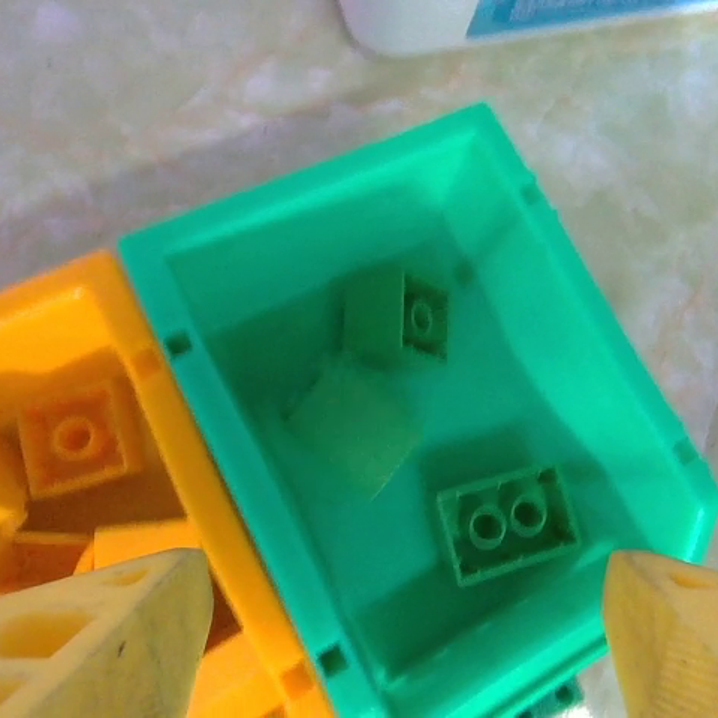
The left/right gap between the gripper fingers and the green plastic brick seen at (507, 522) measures 3.7 centimetres to the right.
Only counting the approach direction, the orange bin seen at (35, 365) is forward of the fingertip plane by 8.0 centimetres.
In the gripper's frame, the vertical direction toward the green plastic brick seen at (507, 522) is down.
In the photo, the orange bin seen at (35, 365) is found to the left of the gripper.
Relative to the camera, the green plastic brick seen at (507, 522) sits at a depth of 21.3 centimetres.
